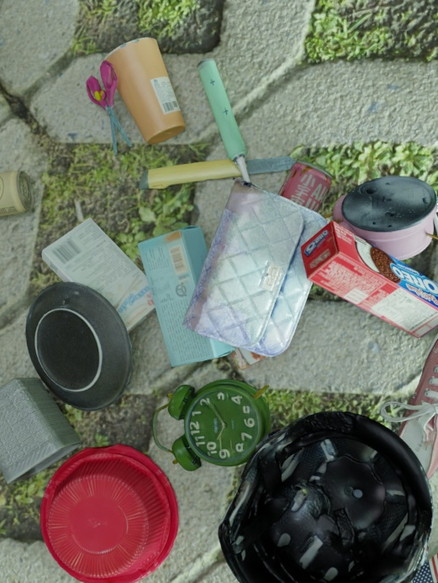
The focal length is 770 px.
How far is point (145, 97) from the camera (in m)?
0.994
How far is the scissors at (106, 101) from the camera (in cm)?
103.1
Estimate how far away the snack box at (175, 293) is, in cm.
100.5
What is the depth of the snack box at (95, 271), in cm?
103.2
